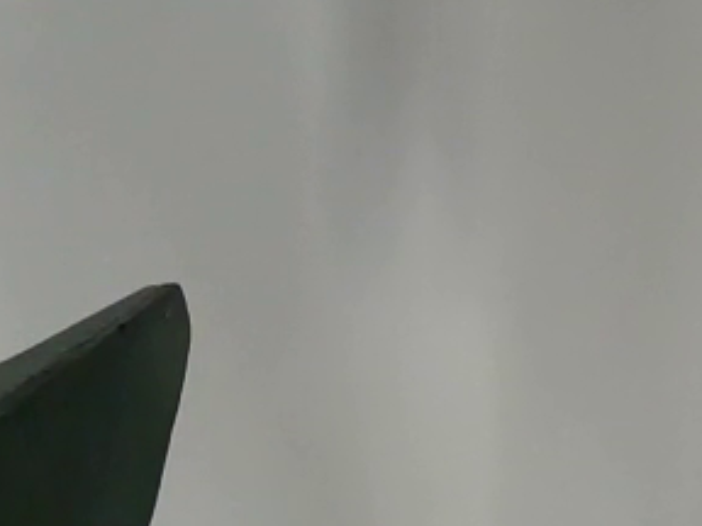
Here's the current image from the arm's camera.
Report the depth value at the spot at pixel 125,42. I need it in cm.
33.8 cm or so.
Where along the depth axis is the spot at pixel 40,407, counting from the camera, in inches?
It's about 4.2 in away.
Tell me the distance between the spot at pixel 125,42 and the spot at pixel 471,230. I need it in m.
It's about 0.137 m.
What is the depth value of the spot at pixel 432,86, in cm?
Looks like 33.0 cm.
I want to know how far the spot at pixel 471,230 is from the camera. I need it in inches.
Maybe 13.3 in.
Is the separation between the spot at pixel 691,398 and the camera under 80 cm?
Yes.
